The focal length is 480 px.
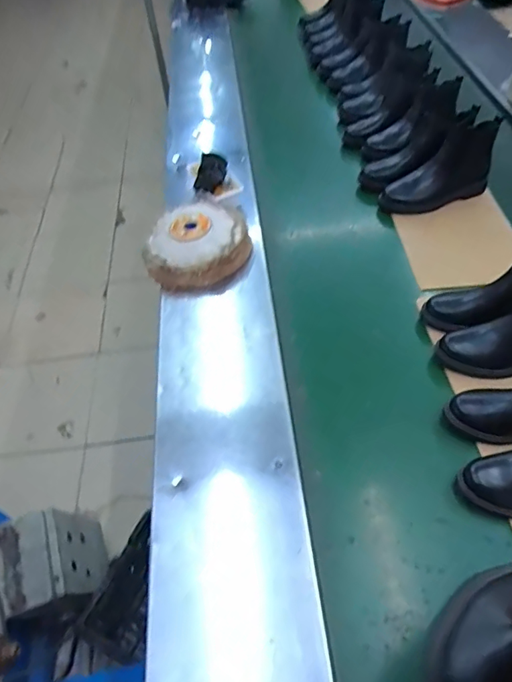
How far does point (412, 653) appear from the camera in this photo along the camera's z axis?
0.62 metres

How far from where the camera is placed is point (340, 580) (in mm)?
668

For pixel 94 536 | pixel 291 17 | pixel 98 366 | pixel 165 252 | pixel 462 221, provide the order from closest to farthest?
pixel 165 252 → pixel 462 221 → pixel 94 536 → pixel 98 366 → pixel 291 17

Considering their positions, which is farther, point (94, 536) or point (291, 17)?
point (291, 17)

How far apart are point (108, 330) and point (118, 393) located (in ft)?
1.20

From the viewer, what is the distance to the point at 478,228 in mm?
1082

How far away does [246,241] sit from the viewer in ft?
3.34

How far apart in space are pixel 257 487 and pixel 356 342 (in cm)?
39.0

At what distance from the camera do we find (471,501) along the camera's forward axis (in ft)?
2.37

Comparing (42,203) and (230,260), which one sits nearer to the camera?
(230,260)

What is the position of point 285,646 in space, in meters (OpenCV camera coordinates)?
(0.038, 0.393, 0.622)

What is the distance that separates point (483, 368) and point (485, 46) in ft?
4.24

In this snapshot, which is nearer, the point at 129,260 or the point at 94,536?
the point at 94,536

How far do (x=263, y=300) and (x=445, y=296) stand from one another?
1.148 ft

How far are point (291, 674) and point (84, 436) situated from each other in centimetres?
126.3

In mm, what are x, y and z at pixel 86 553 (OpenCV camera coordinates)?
(-430, 537, 1225)

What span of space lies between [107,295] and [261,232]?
43.50 inches

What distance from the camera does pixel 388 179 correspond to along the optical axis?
3.741 feet

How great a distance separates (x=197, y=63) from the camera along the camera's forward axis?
1.74 meters

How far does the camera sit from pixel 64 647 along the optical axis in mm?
1176

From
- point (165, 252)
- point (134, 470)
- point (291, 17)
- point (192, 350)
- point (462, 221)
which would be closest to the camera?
point (192, 350)

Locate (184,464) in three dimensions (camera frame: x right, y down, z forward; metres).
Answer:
(-0.115, 0.200, 0.783)

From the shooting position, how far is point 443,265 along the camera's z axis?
3.439 feet
